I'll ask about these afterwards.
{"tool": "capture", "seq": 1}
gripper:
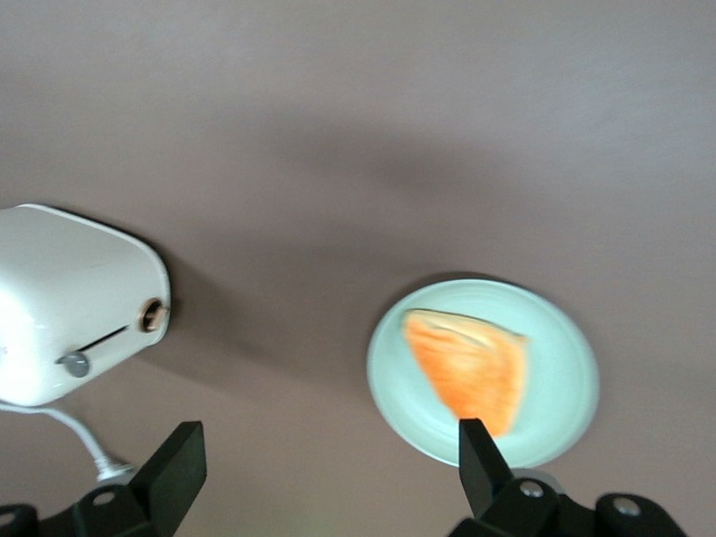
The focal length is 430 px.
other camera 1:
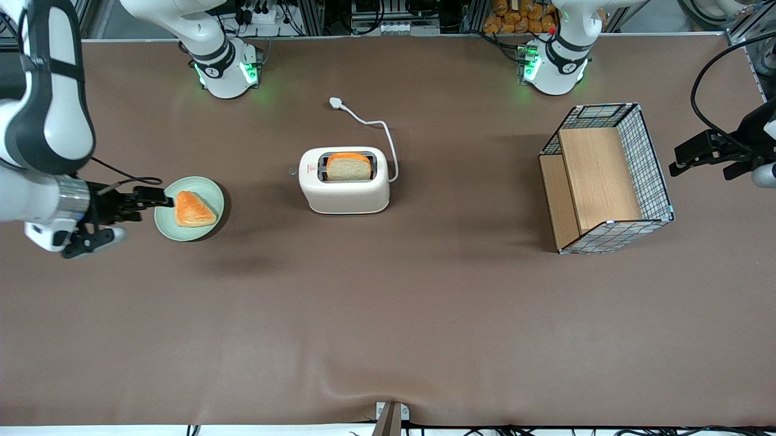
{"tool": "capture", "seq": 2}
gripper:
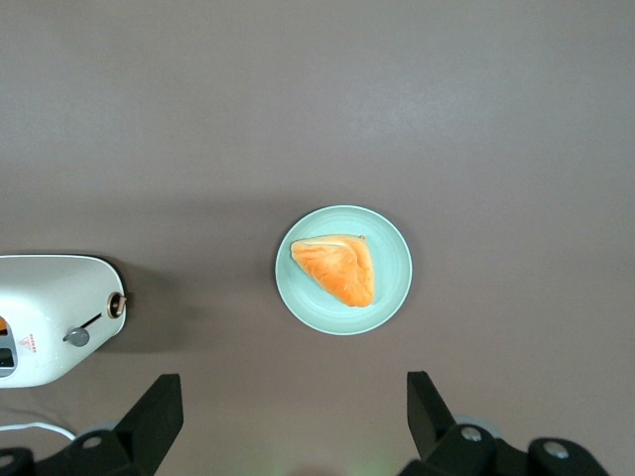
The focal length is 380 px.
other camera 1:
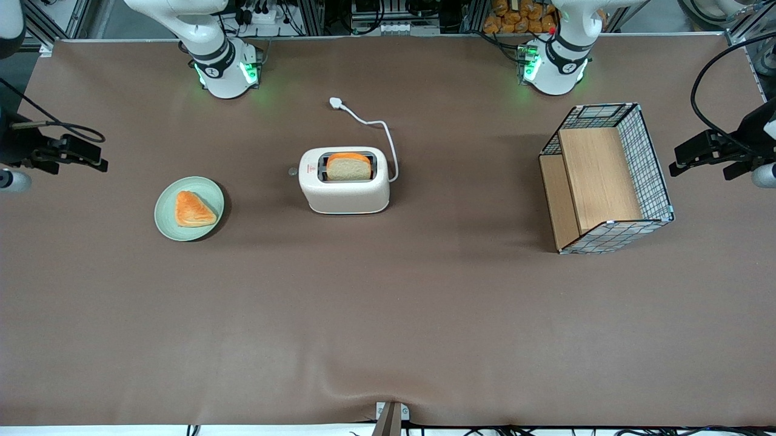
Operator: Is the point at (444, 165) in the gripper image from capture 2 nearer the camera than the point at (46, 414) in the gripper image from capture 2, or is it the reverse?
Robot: point at (444, 165) in the gripper image from capture 2
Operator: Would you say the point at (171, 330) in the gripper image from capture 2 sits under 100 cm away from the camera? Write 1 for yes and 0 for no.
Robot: 1
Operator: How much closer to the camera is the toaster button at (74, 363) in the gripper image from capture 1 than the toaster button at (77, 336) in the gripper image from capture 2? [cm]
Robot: 9
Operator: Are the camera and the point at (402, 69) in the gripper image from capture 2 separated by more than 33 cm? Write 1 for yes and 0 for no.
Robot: 1
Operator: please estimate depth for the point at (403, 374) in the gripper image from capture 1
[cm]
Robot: 43
